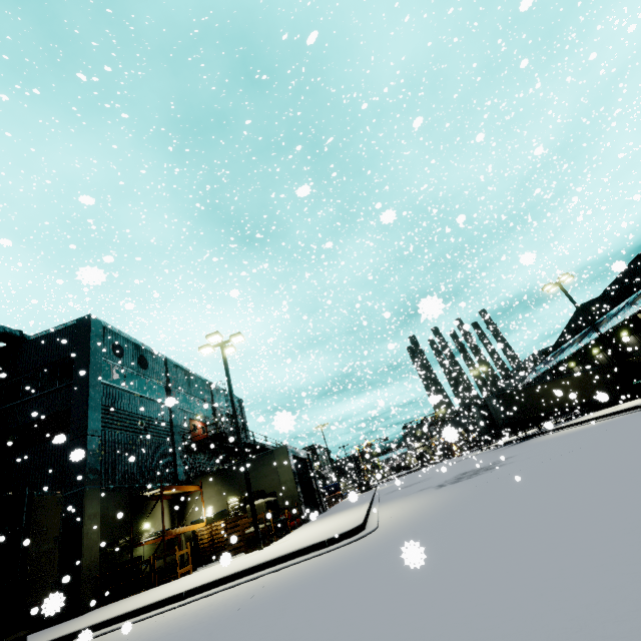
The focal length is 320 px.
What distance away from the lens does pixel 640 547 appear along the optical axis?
2.88 m

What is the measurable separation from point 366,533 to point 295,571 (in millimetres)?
2364

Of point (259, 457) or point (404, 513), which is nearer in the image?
point (404, 513)

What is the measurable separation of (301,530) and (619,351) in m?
37.7

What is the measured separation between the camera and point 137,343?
24.0m

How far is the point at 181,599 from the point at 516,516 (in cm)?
921

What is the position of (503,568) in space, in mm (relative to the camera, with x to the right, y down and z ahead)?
(1998, 2710, 3504)

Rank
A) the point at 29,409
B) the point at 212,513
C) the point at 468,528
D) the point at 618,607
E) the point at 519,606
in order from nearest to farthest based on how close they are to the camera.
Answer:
the point at 618,607
the point at 519,606
the point at 468,528
the point at 29,409
the point at 212,513

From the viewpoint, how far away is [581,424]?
72.7 ft

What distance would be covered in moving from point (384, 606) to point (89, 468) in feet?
58.3

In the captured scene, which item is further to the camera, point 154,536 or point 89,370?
point 89,370

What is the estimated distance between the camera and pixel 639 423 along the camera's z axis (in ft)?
39.0

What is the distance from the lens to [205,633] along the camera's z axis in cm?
523

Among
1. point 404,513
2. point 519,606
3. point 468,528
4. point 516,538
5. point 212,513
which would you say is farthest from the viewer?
point 212,513

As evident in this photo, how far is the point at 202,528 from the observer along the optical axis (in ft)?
64.7

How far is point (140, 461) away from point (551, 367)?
132 feet

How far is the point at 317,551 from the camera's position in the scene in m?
8.92

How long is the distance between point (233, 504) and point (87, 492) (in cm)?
821

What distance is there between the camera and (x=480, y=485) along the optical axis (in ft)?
35.6

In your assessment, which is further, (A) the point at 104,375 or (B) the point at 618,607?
(A) the point at 104,375

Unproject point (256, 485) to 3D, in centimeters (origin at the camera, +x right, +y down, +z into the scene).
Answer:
(-431, 1117, 2173)

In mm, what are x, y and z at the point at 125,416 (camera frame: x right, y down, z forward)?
(-12185, 5983, 20047)

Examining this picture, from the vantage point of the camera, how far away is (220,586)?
353 inches
